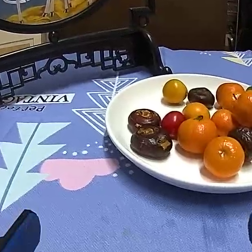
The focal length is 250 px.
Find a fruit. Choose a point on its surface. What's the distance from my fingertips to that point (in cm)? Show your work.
Where the fingertips would meet: pixel (146, 204), depth ≈ 13.1 cm
Fruit: pixel (209, 124), depth ≈ 26.4 cm
Forward = object depth − fingertip depth = 26.4 − 13.1 = 13.3 cm
Right of the fingertips ≈ 6.8 cm
Down from the fingertips ≈ -5.1 cm
Straight-line distance = √(forward² + right² + down²) = √(13.3² + 6.8² + (-5.1)²) = 15.8 cm
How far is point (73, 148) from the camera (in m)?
0.298
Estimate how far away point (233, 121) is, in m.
0.287
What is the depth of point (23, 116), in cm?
36.0
